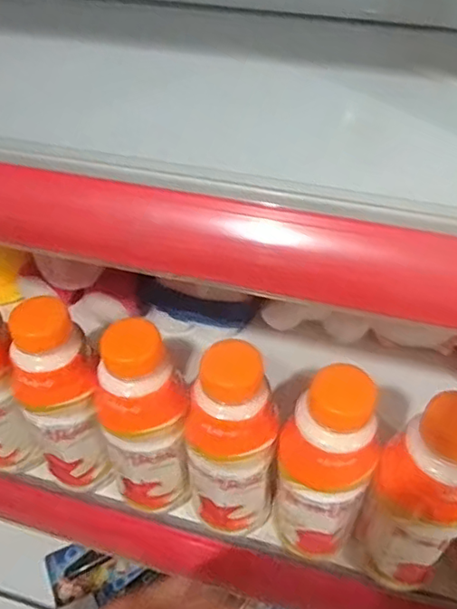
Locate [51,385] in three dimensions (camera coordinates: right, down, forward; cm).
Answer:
(-12.6, 5.7, 41.3)

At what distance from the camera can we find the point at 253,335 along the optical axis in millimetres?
638

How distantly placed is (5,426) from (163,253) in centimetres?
25.8

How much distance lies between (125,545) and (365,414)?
12.40 inches

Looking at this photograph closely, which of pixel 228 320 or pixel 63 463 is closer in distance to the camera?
pixel 63 463

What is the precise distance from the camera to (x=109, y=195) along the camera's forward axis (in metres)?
0.310

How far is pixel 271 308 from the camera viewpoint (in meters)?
0.630

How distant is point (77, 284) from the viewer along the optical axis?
0.636m

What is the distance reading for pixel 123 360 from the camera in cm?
37.9

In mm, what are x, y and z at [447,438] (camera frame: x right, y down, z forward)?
(129, 79, 338)

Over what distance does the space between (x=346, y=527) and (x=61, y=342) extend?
0.257m

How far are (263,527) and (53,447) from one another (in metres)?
0.186

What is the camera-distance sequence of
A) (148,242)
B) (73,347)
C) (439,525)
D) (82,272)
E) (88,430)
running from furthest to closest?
(82,272) > (88,430) > (73,347) > (439,525) > (148,242)

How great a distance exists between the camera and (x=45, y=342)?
0.398 meters

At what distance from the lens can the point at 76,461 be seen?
474 millimetres

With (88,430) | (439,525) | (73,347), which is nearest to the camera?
(439,525)

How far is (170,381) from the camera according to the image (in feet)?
1.316

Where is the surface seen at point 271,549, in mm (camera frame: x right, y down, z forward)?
(36, 202, 483)

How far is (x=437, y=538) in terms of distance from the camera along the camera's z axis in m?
0.382

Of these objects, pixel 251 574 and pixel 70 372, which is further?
pixel 251 574

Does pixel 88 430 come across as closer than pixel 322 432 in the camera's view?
No

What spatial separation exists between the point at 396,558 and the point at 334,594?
0.367ft

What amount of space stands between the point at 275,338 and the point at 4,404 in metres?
0.293
